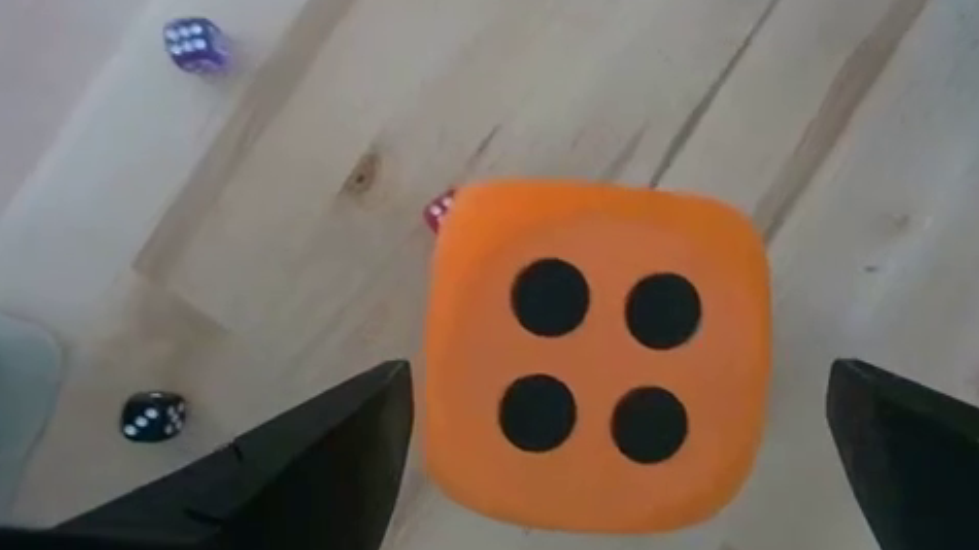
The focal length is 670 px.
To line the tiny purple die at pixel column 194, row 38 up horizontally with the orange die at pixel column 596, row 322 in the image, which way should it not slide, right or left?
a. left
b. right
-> a. left
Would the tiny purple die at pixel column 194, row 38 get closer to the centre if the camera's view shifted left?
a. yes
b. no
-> a. yes
